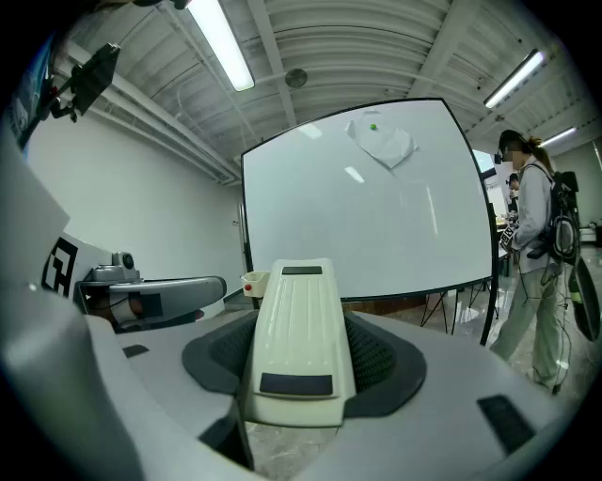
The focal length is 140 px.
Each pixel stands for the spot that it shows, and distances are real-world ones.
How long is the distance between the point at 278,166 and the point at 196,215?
76.50 inches

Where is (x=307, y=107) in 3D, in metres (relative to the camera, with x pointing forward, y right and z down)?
(1.597, 0.078, -1.877)

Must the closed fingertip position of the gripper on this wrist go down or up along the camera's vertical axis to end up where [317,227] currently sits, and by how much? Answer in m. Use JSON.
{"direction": "up", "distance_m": 0.106}

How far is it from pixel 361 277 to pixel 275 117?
7.546ft

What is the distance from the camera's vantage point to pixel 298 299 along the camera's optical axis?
0.10 meters

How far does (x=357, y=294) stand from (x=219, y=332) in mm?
620

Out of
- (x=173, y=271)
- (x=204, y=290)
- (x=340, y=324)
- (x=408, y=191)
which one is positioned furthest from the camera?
(x=173, y=271)

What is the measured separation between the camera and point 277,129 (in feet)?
6.22

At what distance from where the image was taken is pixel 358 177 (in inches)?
22.12

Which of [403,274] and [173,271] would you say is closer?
[403,274]

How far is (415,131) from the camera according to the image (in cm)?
44.8

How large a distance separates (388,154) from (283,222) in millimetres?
577

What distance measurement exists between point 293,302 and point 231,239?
9.918 ft

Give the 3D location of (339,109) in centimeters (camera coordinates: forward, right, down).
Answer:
(164.1, 55.5, -192.9)

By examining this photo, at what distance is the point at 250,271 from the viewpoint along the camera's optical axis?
0.78 m

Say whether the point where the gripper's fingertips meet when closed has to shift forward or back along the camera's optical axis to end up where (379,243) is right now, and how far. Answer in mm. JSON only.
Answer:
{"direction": "forward", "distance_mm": 433}

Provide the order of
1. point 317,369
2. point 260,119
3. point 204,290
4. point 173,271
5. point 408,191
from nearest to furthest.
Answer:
point 317,369 < point 204,290 < point 408,191 < point 173,271 < point 260,119

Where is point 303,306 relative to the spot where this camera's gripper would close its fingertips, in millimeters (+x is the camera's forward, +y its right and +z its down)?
(-11, 8, -5)

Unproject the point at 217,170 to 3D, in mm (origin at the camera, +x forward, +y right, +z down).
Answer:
(2215, -1513, -1248)

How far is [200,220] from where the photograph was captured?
6.584 ft

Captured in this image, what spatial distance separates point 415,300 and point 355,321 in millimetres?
2160

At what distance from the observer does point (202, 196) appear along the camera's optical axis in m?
2.08

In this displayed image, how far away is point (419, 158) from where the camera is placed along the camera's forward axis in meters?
0.46

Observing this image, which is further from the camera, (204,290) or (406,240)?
(406,240)

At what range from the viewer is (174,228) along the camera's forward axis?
59.78 inches

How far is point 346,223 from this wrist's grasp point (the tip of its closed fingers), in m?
0.54

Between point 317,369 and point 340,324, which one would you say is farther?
point 340,324
